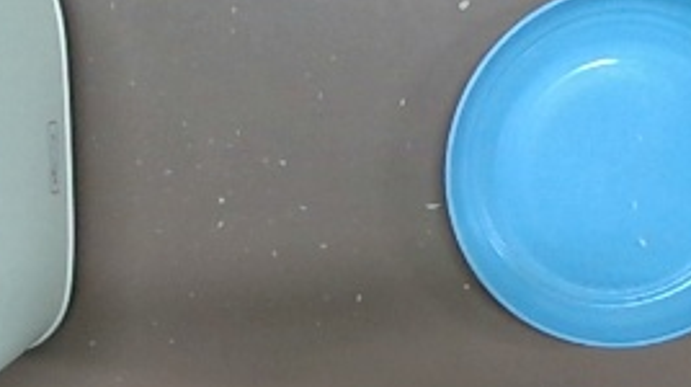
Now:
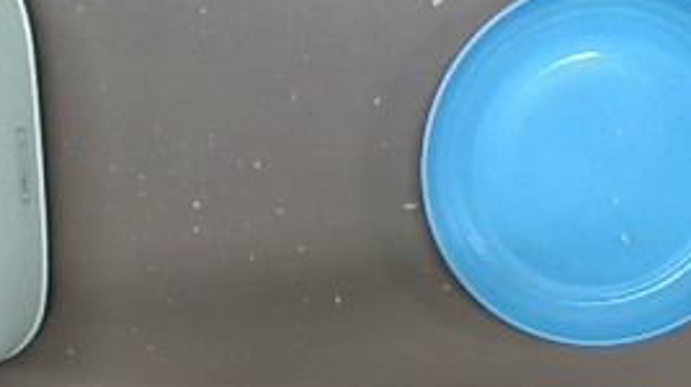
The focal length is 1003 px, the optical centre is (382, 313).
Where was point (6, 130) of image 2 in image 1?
[39, 121]
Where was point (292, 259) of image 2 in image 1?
[314, 256]
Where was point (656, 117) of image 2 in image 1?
[676, 123]
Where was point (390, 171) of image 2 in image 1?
[413, 171]
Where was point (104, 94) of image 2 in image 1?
[133, 89]
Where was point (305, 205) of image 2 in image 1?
[328, 203]
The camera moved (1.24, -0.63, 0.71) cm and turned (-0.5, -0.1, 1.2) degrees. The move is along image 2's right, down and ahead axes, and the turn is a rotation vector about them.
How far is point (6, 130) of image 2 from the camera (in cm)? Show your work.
Match in image 1: (39, 121)
Lens distortion: small
With the camera's turn undone = (39, 121) rotated by (0.5, 0.1, -1.2) degrees = (36, 119)
Shift in x = 36 - 6 = 30 px
Pixels from centre = 36 - 382 = -346 px
Depth = (focal length * move right - pixels from centre * move ahead) / shift = (1003 * 1.24 - (-346) * 0.71) / 30 = (1243.72 - (-245.66)) / 30 = 1489.38 / 30 = 49.6 cm
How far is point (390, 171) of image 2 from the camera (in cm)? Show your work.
Match in image 1: (413, 171)
Lens distortion: small
With the camera's turn undone = (413, 171) rotated by (0.5, 0.1, -1.2) degrees = (412, 161)
Shift in x = 412 - 390 = 22 px
Pixels from centre = 412 - 382 = 30 px
Depth = (focal length * move right - pixels from centre * move ahead) / shift = (1003 * 1.24 - 30 * 0.71) / 22 = (1243.72 - 21.3) / 22 = 1222.42 / 22 = 55.6 cm
